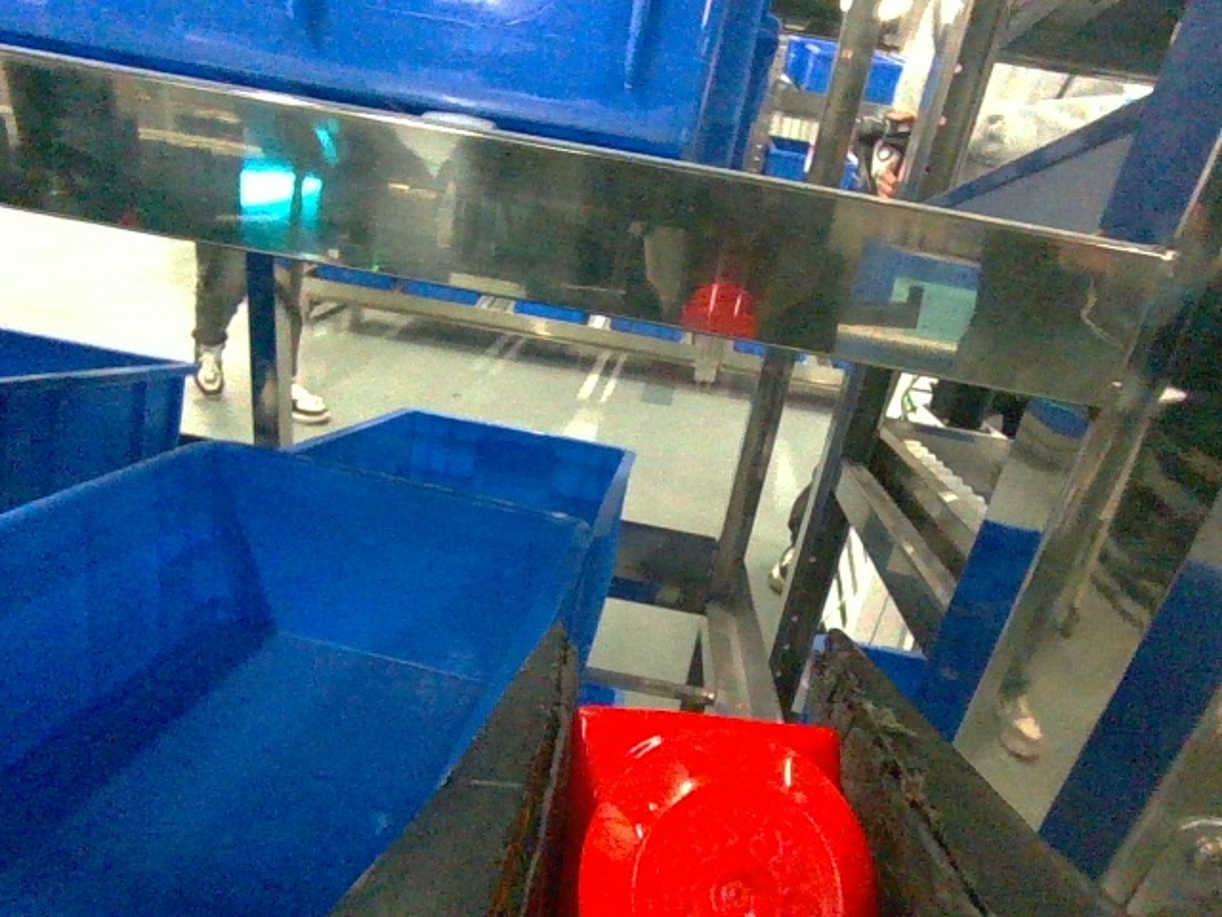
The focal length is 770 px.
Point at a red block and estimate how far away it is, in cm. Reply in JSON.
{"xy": [701, 816], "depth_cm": 7.0}
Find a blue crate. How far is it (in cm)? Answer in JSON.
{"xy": [121, 419], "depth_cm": 100.8}
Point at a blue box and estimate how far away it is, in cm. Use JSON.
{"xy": [575, 478], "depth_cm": 109.5}
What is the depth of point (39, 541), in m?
0.47
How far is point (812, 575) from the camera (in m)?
1.05
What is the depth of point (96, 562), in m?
0.52
